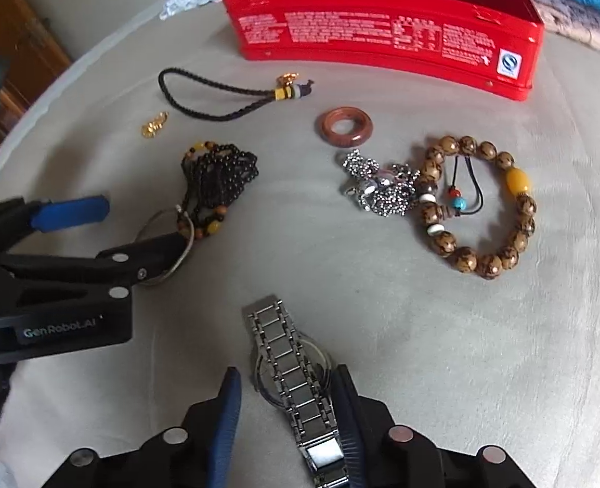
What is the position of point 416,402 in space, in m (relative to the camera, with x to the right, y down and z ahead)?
(0.046, 0.059, 0.106)

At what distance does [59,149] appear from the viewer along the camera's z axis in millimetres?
286

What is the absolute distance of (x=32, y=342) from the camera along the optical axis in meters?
0.08

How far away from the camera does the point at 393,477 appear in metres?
0.06

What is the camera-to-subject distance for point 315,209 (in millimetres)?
159

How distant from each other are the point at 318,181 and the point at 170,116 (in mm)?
155

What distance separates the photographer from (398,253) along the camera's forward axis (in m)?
0.14

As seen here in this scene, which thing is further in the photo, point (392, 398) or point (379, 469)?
point (392, 398)

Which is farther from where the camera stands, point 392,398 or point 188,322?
point 188,322

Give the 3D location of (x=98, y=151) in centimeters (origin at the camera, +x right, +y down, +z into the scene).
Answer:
(-18.3, -9.3, 24.6)

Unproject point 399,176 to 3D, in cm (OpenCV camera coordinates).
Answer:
(5.0, -3.5, 15.3)

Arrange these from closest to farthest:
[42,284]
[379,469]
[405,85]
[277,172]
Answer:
[379,469] < [42,284] < [277,172] < [405,85]

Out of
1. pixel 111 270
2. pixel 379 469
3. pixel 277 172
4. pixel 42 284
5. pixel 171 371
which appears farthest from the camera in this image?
pixel 277 172

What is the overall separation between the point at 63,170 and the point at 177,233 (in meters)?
0.21

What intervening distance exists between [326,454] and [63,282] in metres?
0.12

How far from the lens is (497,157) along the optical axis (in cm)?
14.5

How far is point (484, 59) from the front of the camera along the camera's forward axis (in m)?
0.17

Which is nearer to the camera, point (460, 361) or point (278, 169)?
point (460, 361)

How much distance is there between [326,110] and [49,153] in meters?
0.34

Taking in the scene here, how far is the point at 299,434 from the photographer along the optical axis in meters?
0.10

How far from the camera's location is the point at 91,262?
0.11 meters

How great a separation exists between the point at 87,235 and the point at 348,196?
0.589 feet

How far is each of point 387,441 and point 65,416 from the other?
17.9cm
